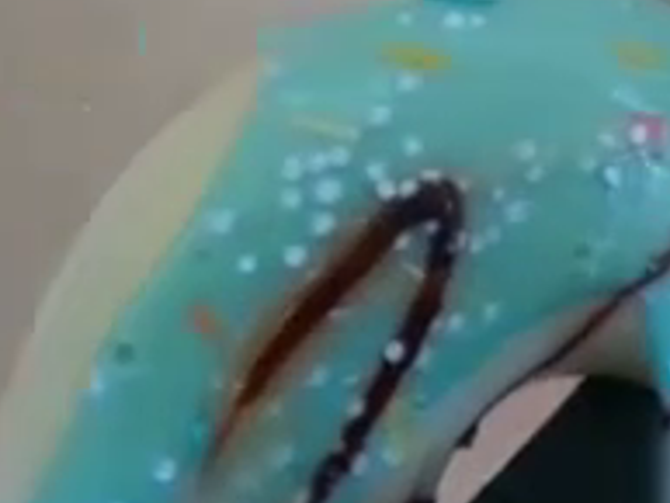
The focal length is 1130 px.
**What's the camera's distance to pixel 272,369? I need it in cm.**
About 9.1 cm

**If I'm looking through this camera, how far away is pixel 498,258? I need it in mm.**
About 87 mm

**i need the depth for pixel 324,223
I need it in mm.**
About 91 mm

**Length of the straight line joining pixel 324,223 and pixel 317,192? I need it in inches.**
About 0.1 in

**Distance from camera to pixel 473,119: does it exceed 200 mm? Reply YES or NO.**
NO

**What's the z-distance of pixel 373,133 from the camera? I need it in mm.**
About 93 mm

